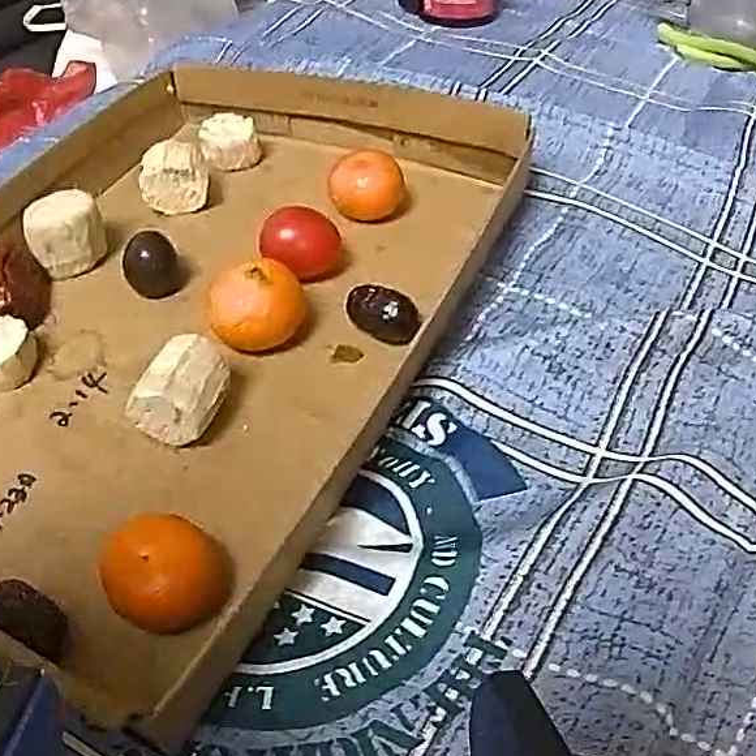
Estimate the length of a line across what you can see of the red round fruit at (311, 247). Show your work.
Real size ≈ 3.5 cm
Opposite edges: (267, 218), (341, 267)
Apparent size = √((341 − 267)² + (267 − 218)²) = 89 px
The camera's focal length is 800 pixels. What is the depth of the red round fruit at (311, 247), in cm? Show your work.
Depth = focal length × real size / apparent size = 800 × 3.5 / 89 = 31.5 cm
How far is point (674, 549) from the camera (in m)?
0.226
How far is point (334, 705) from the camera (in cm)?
21.4
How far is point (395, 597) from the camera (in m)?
0.229
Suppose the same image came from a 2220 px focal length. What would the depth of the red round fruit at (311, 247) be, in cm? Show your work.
Depth = focal length × real size / apparent size = 2220 × 3.5 / 89 = 87.3 cm
